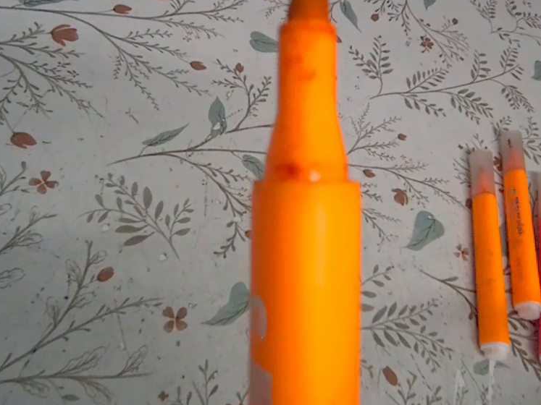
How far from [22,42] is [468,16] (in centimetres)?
36.2

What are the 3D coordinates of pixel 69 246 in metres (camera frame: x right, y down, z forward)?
(-0.095, 0.018, 0.241)

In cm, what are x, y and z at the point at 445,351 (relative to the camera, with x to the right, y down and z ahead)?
(9.7, 7.5, 26.9)

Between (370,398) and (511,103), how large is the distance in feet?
0.86

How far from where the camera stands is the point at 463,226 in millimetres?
312

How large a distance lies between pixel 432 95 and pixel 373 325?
0.18 metres

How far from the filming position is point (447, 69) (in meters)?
0.38

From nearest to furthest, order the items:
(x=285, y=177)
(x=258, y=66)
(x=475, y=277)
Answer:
(x=285, y=177), (x=475, y=277), (x=258, y=66)

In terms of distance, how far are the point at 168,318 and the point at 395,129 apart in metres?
0.19

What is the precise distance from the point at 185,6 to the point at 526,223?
0.27 m

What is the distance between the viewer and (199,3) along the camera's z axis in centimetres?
33.9

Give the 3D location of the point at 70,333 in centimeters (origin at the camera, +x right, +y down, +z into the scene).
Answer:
(-8.7, 5.3, 22.5)

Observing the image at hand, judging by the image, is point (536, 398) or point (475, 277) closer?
point (536, 398)

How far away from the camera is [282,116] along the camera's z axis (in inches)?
2.50

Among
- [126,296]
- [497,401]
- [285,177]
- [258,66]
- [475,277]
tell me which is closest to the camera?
[285,177]

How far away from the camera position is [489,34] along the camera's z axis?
1.384ft

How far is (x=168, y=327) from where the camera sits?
237 mm

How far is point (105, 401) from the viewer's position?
217mm

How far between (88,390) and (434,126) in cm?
26.6

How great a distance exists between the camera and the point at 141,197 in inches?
10.35

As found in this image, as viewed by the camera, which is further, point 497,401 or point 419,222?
point 419,222

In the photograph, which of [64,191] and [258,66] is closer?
[64,191]

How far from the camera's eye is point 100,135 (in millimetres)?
272
